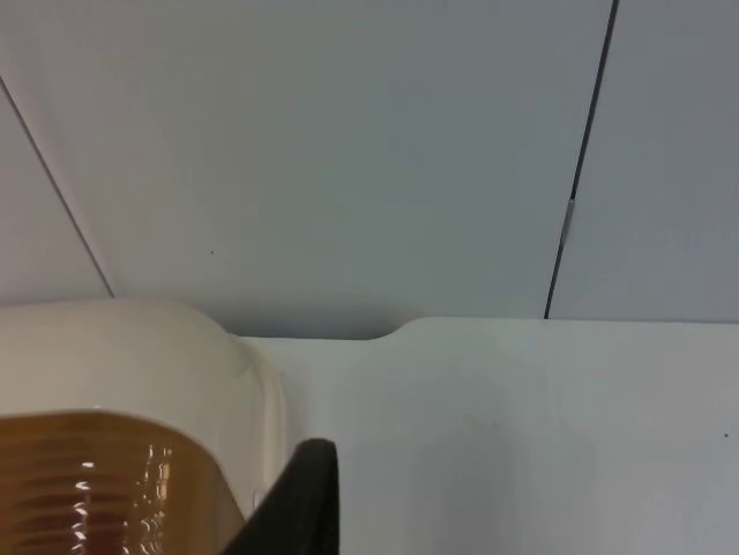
Looking at this photo, what's the depth of the amber lid at <105, 487>? (Unit: centimetres) A rough figure will do.
31 centimeters.
Depth ordering question: point <319, 164> in front of point <154, 313> relative to the camera?
No.
Point <283, 160> is how far from the camera? (Unit: centimetres) A rough figure will do.
52 centimeters.
Which is the closer of the two, point <422, 195> or point <208, 433>?
Point <208, 433>.
Which lies at a shorter distance from the camera: point <567, 448> or point <102, 487>?
Point <102, 487>.
distance from point <567, 448> to the amber lid at <105, 487>? (Unit: centimetres) A rough figure will do.
36 centimeters.
dist point <208, 433> to point <319, 164>? (Unit: centimetres) A rough figure will do.
25 centimeters.
